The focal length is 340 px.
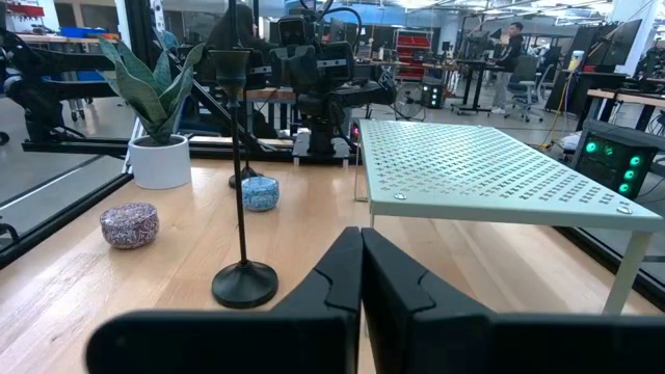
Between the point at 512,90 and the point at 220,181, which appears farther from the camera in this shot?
the point at 512,90

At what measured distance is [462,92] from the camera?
4909 millimetres

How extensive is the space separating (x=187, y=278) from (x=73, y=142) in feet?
1.964

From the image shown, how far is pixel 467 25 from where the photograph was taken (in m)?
4.594

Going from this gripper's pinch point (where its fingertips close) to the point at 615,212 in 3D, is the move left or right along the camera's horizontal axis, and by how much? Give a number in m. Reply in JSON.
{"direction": "right", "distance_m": 0.203}

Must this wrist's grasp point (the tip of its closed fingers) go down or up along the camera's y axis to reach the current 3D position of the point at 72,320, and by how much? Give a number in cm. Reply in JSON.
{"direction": "down", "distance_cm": 10.4}

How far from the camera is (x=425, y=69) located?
4708mm

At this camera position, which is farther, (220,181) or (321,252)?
(220,181)

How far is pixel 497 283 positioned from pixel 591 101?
4031 millimetres

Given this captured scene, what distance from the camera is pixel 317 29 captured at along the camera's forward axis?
0.589 m

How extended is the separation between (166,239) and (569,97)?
174.35 inches

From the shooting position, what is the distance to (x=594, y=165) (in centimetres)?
302.9

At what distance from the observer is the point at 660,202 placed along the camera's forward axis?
2810 mm

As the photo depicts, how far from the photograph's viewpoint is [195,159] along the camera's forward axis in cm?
74.4

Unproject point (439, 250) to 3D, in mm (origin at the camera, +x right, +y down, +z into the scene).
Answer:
(144, 87, 447)

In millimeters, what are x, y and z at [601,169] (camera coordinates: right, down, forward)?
(2386, -132, 2955)

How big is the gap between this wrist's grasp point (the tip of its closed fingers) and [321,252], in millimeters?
326

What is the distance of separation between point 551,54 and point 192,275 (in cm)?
535.5

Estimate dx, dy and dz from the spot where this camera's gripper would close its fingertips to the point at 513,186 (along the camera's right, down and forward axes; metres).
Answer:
(0.149, -0.017, 0.184)

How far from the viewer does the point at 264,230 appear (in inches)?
18.62

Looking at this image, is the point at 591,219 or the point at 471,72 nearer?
the point at 591,219

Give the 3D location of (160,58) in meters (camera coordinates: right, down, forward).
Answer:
(-0.292, -0.217, 0.579)

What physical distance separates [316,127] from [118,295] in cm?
49.7

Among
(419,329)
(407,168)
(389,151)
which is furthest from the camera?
(389,151)

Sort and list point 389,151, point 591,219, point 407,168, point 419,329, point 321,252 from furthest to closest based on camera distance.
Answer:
point 321,252
point 389,151
point 407,168
point 591,219
point 419,329

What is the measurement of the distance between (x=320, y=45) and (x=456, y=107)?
4586 mm

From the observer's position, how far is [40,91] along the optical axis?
699 mm
